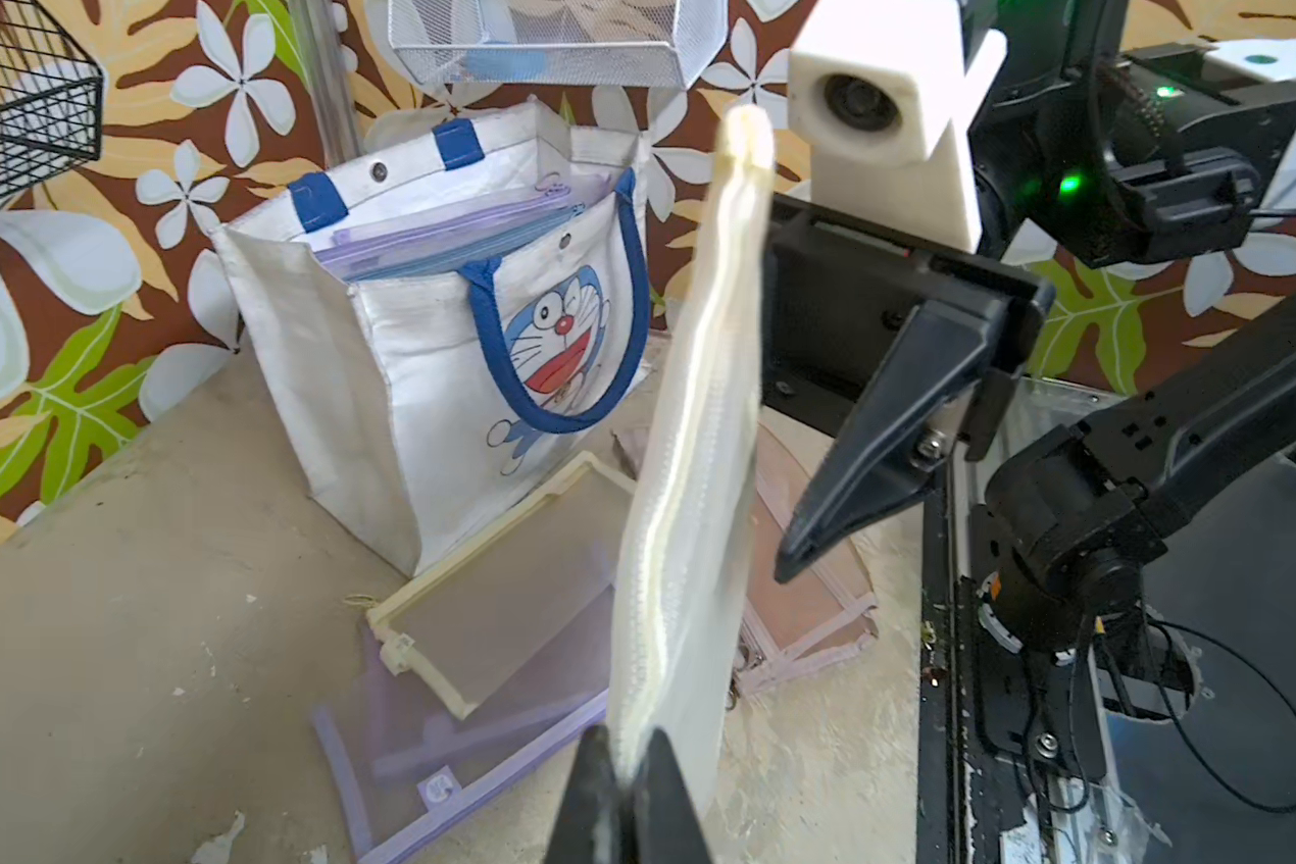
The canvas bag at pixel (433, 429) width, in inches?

11.8 in

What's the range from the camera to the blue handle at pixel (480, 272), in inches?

16.2 in

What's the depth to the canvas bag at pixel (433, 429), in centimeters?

47.1 cm

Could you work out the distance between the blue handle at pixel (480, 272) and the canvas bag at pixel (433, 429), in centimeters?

11.8 cm

